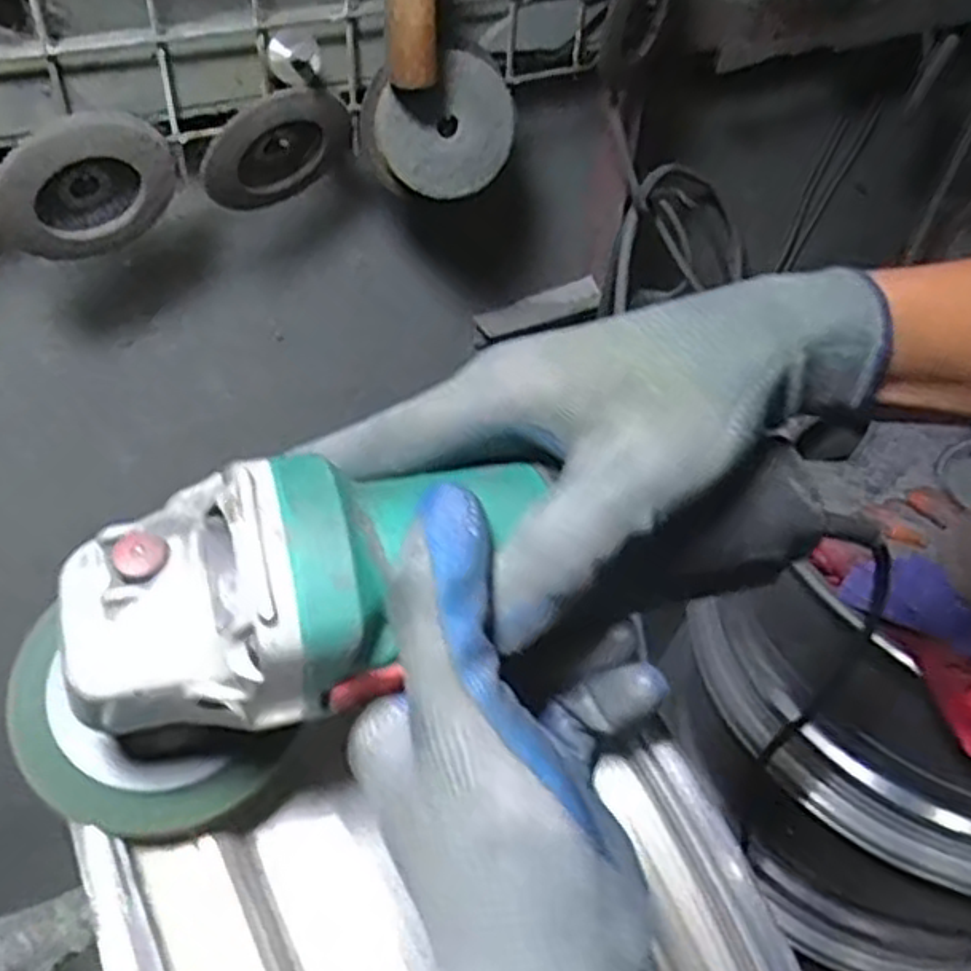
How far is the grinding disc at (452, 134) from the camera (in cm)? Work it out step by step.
Edge pixels: (450, 49), (450, 202)
Actual size ≈ 9.8 cm
Size in pixels = 202 − 49 = 153 px
Focal length ≈ 900 px
Depth = focal length × actual size / size in pixels = 900 × 9.8 / 153 = 57.6 cm
